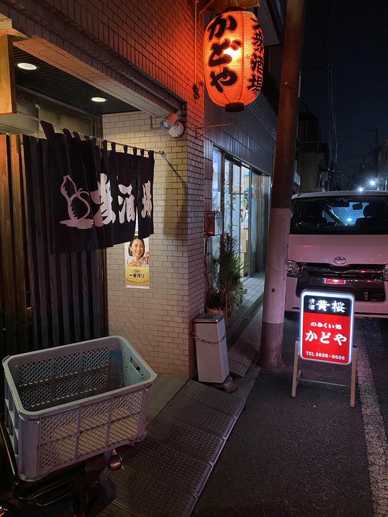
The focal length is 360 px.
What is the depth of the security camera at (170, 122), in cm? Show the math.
Endpoints: (161, 128), (177, 114)
Physical size ≈ 29.3 cm
Size in the image = √((177 − 161)² + (128 − 114)²) = 21 px
Distance from the camera = focal length × physical size ÷ size in the image = 360 × 29.3 ÷ 21 = 502.3 cm
